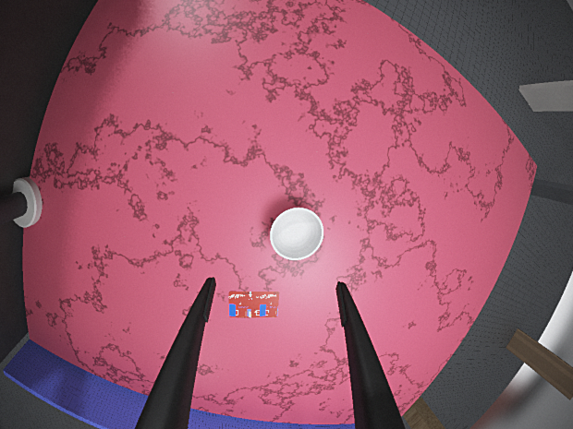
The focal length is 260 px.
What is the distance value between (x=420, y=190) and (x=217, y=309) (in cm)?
42.4

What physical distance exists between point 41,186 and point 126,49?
10.92 inches

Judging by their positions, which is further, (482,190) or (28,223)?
(482,190)

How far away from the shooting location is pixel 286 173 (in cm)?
39.1

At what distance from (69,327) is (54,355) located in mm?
155

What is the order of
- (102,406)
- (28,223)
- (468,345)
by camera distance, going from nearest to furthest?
1. (28,223)
2. (102,406)
3. (468,345)

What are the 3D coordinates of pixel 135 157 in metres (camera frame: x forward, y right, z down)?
(0.342, -0.228, -0.087)

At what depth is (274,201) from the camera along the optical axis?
0.40m

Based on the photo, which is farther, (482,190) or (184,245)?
(482,190)

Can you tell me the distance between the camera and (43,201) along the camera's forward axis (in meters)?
0.32

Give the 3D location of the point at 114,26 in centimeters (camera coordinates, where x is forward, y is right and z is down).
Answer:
(28.1, -28.1, -31.0)

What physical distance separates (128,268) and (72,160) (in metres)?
0.21

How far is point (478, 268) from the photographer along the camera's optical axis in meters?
0.53

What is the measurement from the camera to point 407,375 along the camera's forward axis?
56.8 centimetres

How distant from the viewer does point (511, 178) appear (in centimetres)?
49.3

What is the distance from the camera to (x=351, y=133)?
0.40 m

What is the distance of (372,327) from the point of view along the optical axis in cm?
49.3

